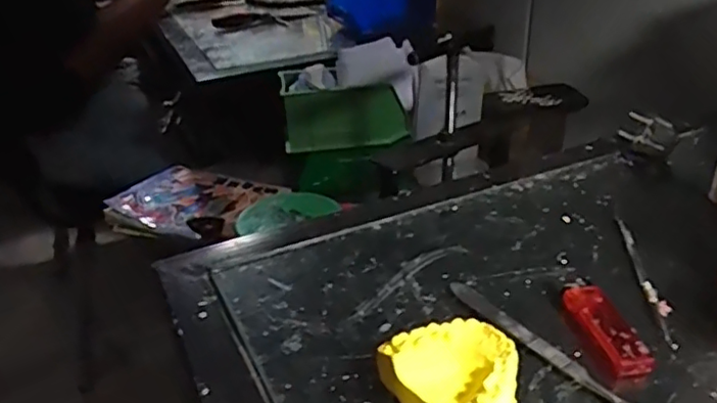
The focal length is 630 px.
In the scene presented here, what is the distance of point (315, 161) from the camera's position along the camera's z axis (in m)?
0.86

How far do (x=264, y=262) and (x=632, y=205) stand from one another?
0.958 feet

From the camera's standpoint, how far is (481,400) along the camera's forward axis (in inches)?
11.62

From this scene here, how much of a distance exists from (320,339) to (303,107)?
0.48m

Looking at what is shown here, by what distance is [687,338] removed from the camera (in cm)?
36.3

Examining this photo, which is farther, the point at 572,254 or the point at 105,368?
the point at 105,368

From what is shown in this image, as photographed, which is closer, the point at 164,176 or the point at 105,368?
the point at 164,176

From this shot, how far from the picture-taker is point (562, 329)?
37.5 cm

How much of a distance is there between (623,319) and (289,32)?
3.010 ft

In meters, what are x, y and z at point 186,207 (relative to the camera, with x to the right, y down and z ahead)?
(-0.238, 0.008, 0.870)

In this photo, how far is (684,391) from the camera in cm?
33.2

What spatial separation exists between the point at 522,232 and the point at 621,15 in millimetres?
522

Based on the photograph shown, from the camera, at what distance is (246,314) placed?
40.2 cm

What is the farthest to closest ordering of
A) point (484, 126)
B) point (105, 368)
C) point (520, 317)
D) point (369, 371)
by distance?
point (105, 368)
point (484, 126)
point (520, 317)
point (369, 371)

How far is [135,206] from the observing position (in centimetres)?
86.6

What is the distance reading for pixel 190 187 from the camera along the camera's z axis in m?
0.92

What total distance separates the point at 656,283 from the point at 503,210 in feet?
0.43

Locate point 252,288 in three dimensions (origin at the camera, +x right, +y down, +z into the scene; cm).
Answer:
(-7.1, 5.9, 42.4)

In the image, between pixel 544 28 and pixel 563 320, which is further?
pixel 544 28

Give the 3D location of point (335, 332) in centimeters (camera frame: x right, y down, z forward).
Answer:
(-1.4, 8.0, 38.3)

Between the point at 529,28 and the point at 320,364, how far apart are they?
79.7 cm

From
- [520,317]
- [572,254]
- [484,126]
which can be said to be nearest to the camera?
[520,317]

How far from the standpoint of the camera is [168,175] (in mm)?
939
